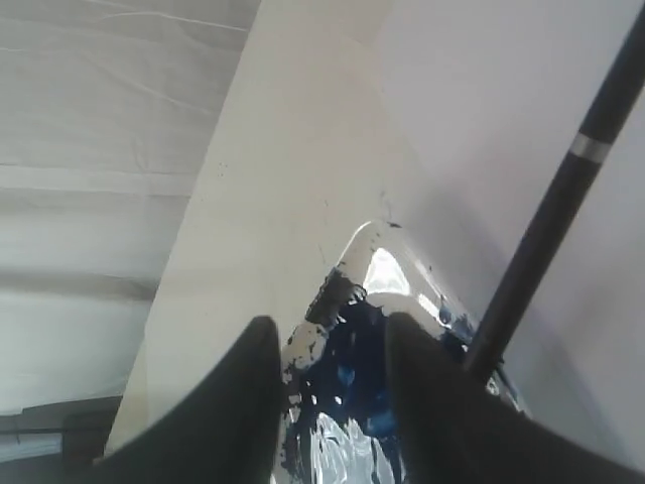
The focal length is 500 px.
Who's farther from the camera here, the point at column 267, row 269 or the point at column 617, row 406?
The point at column 267, row 269
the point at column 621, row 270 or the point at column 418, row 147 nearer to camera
The point at column 621, row 270
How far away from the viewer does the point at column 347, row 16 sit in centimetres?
35 centimetres
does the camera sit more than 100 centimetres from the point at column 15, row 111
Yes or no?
No
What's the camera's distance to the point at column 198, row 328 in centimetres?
70 centimetres
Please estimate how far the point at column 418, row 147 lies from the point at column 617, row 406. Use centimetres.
15 centimetres
